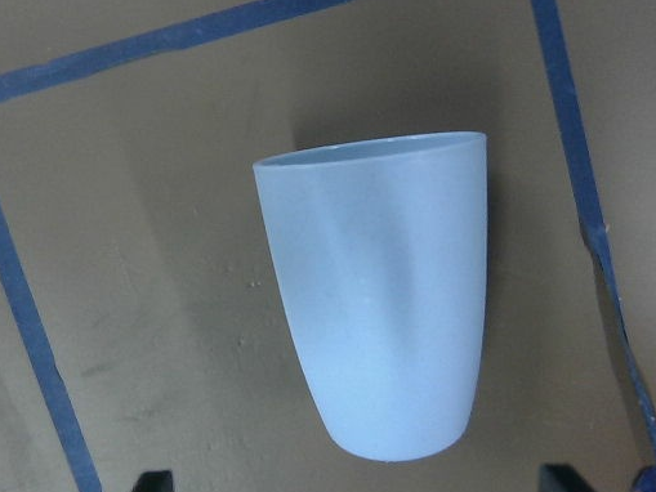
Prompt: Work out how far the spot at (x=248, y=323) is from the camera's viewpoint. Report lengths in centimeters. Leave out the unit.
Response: 24.9

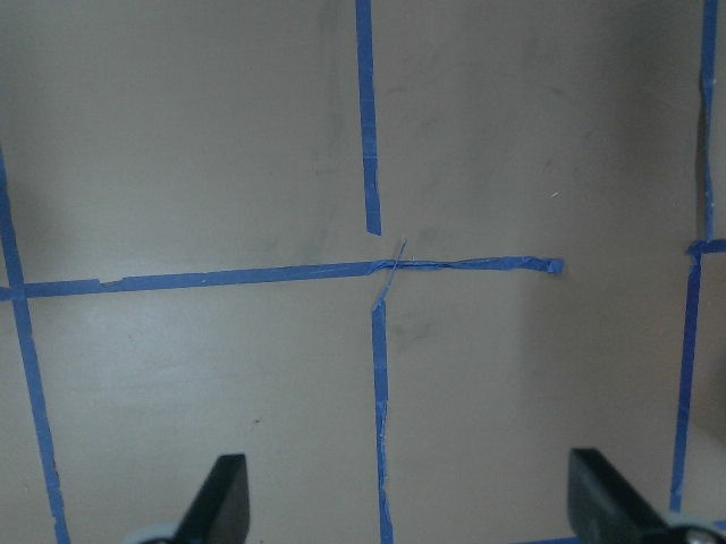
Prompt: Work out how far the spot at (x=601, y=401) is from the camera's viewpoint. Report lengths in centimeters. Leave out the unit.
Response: 40.6

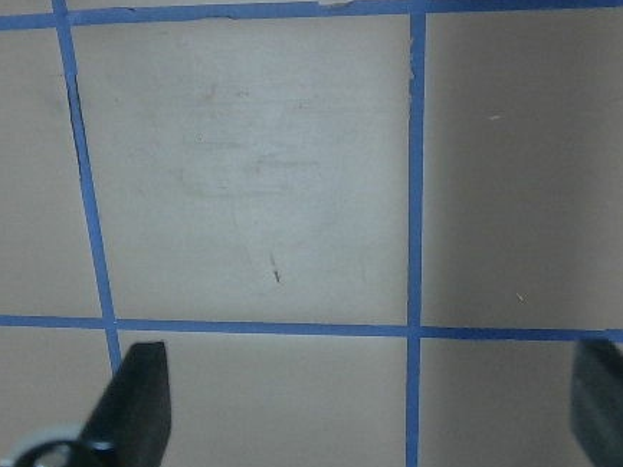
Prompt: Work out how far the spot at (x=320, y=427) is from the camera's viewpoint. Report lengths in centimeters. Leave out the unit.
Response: 56.2

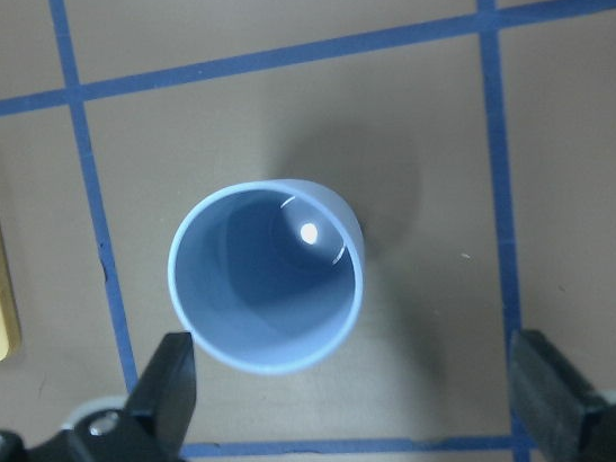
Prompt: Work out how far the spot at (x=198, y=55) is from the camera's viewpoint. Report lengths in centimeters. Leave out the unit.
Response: 29.7

